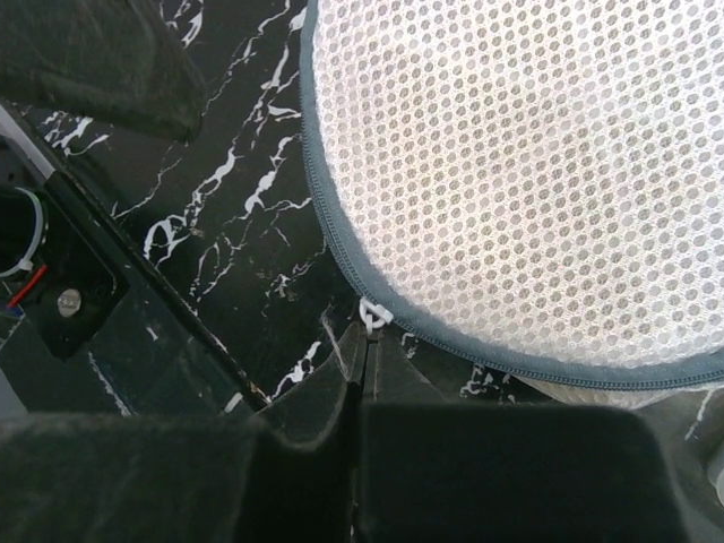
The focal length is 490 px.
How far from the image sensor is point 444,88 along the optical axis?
0.460 ft

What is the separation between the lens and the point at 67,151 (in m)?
0.381

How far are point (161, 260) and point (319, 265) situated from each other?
0.377 feet

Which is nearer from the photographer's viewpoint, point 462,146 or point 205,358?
point 462,146

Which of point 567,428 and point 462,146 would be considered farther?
point 462,146

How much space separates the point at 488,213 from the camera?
134 mm

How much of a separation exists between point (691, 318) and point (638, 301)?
1.3 centimetres

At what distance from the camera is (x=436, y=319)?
5.22 inches

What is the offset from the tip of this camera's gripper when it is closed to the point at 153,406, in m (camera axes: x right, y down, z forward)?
(-0.130, 0.064, 0.158)

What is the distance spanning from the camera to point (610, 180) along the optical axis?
125mm

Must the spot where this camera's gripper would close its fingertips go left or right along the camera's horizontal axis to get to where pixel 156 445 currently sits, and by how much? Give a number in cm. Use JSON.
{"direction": "left", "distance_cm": 1.6}

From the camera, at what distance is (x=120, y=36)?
0.343 feet

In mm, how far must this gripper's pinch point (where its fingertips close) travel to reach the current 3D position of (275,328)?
144

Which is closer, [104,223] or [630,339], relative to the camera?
[630,339]

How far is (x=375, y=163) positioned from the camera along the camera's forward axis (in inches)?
5.57

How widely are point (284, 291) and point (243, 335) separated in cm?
3.6

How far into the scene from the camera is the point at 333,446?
66 millimetres

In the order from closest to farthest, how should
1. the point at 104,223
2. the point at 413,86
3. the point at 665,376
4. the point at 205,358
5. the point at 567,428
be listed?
the point at 567,428 < the point at 665,376 < the point at 413,86 < the point at 205,358 < the point at 104,223

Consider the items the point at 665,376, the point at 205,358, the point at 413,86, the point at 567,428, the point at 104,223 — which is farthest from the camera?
the point at 104,223

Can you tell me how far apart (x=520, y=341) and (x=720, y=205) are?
6.0 centimetres

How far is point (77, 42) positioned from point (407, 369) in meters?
0.094

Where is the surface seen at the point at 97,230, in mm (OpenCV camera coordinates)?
(-182, -29, 352)

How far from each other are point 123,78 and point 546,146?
0.339ft

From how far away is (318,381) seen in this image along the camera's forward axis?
0.315ft

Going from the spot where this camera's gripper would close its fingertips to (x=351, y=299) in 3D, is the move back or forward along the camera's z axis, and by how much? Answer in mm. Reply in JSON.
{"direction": "forward", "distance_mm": 119}

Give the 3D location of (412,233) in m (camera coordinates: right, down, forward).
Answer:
(0.014, -0.011, 0.136)

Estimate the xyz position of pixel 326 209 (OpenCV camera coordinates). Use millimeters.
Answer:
(-10, -18, 144)
